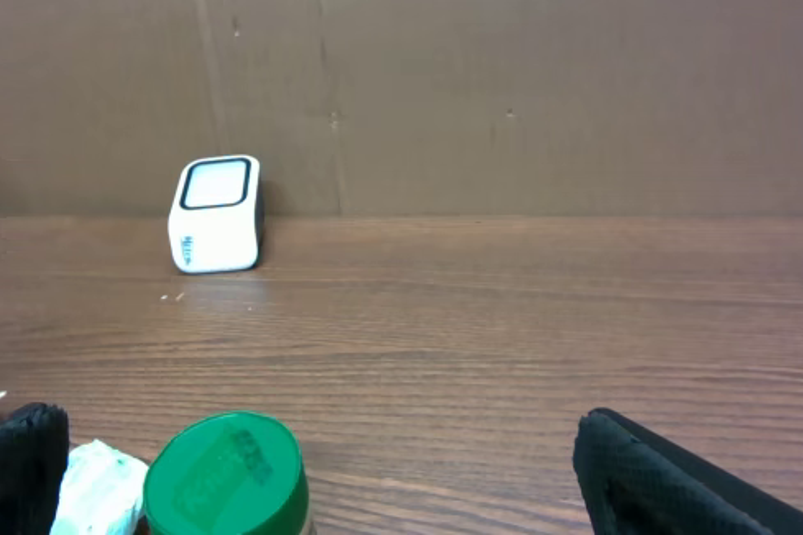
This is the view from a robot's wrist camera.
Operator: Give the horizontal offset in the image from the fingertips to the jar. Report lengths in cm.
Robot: 4.0 to the left
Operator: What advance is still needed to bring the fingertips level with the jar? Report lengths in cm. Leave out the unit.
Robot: 8.0
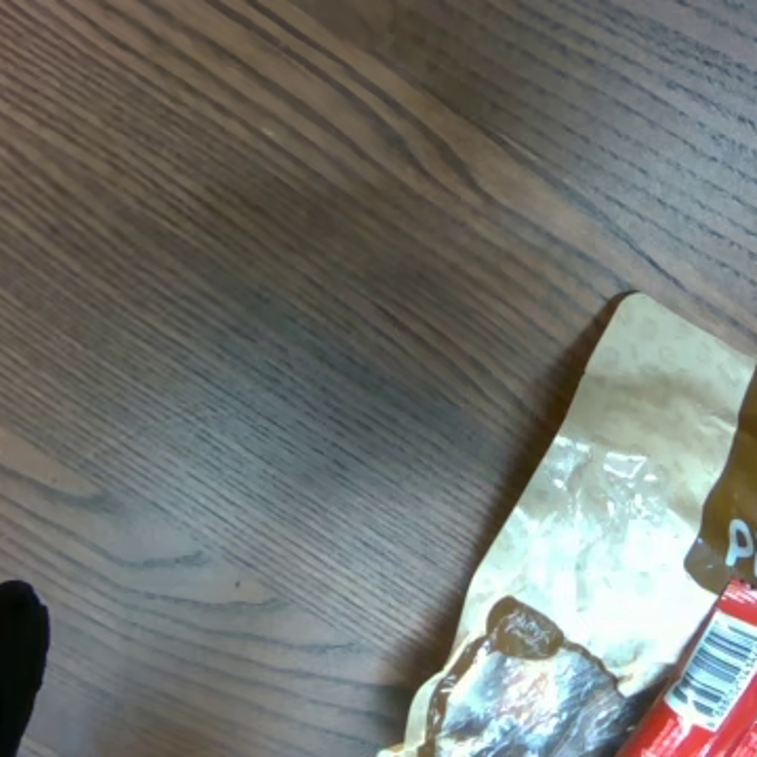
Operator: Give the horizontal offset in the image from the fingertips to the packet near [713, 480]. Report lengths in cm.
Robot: 8.8 to the right
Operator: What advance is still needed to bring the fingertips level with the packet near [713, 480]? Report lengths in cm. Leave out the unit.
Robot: 8.5
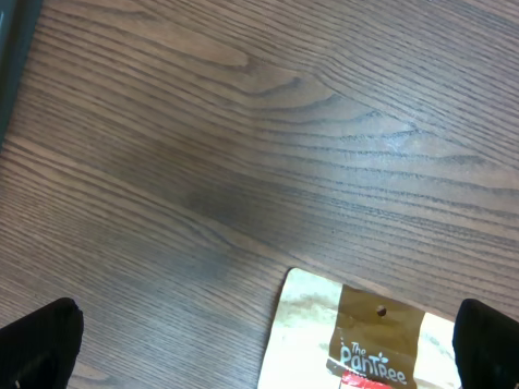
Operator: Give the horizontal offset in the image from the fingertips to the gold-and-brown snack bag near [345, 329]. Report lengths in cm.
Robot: 6.2 to the right
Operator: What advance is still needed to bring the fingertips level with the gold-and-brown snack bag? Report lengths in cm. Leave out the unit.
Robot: 12.3
